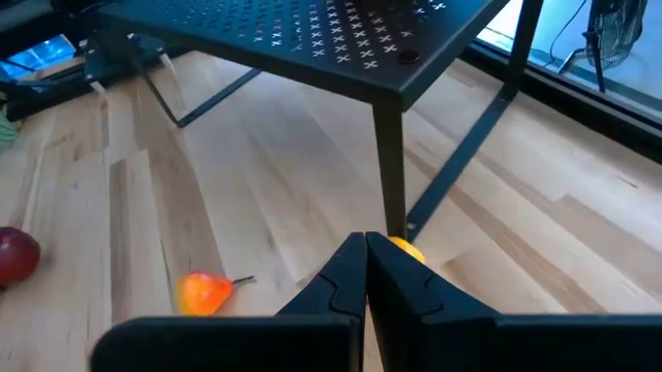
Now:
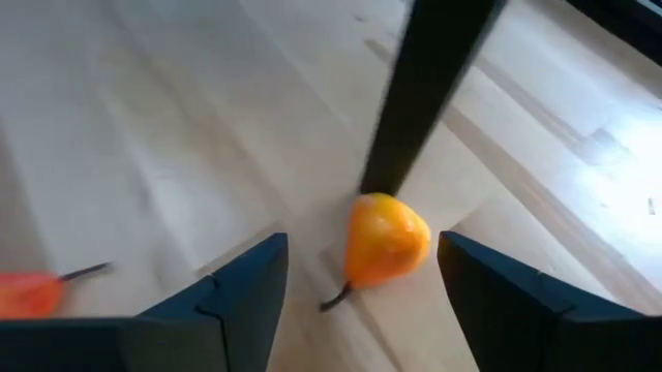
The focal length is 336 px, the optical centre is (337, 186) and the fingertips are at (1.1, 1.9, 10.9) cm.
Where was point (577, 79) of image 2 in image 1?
[551, 160]
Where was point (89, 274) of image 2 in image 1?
[244, 281]
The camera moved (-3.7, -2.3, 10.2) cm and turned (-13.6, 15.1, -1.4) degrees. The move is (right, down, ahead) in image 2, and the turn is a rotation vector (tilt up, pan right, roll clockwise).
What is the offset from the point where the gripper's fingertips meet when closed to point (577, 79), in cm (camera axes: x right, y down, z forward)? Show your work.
Match in image 1: (551, 160)
Lens distortion: small
With the camera's turn undone = (551, 160) rotated by (13.6, -15.1, 1.4) degrees = (450, 88)
Disparity in x = 450 − 577 = -127 px
Pixels from centre = 450 − 337 = 113 px
Depth = (focal length × move right − pixels from centre × move ahead) / disparity = (336 × (-3.7) − 113 × 10.2) / (-127) = (-1243.2 − 1152.6) / (-127) = -2395.8 / (-127) = 18.9 cm
Right of the camera ≈ 13.7 cm
Down from the camera ≈ -6.1 cm
Offset = (right, down, depth) − fingertips = (13.7, -6.1, 18.9) − (1.1, 1.9, 10.9) = (12.6, -8.0, 8.0) cm
Would the fingertips close on that exact spot? no
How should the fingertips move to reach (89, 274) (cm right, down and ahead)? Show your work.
Match in image 1: (244, 281)
Lens distortion: small
With the camera's turn undone = (244, 281) rotated by (13.6, -15.1, 1.4) degrees = (143, 201)
Disparity in y = 201 − 274 = -73 px
Pixels from centre = 201 − 186 = 15 px
Depth = (focal length × move down − pixels from centre × move ahead) / disparity = (336 × (-2.3) − 15 × 10.2) / (-73) = (-772.8 − 153) / (-73) = -925.8 / (-73) = 12.7 cm
Right of the camera = (x − centre x) × depth / focal length = (89 − 337) × 12.7 / 336 = -9.4 cm
Down from the camera = (y − centre y) × depth / focal length = (274 − 186) × 12.7 / 336 = 3.3 cm
Offset = (right, down, depth) − fingertips = (-9.4, 3.3, 12.7) − (1.1, 1.9, 10.9) = (-10.5, 1.4, 1.8) cm
Would the fingertips close on that exact spot? no
